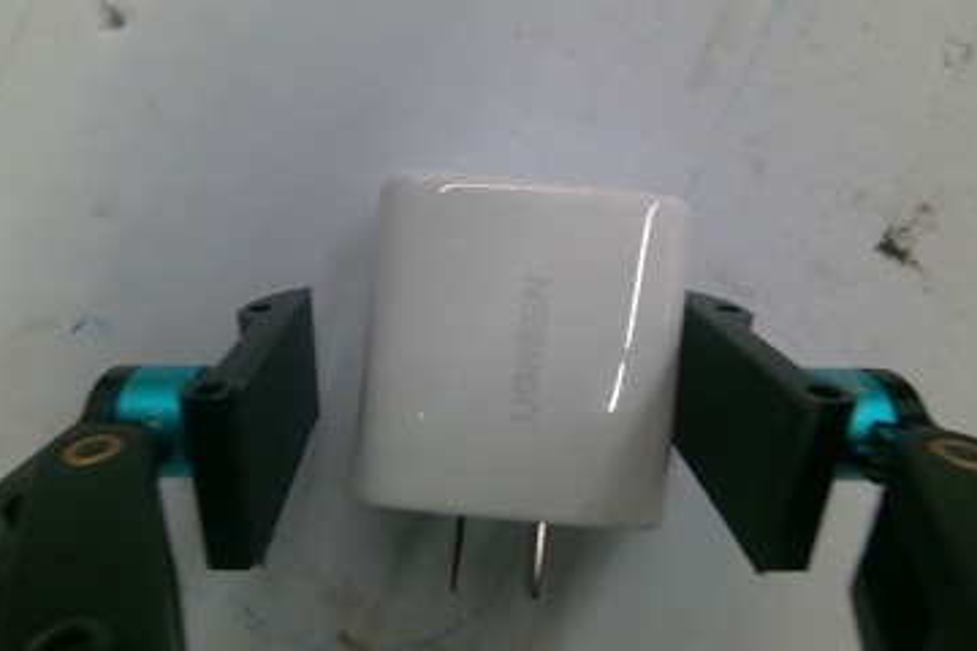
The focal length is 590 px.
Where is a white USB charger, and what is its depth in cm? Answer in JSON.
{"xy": [533, 269], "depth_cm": 8.2}
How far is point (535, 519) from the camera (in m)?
0.081
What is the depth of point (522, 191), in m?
0.083
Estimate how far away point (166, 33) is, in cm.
10.9
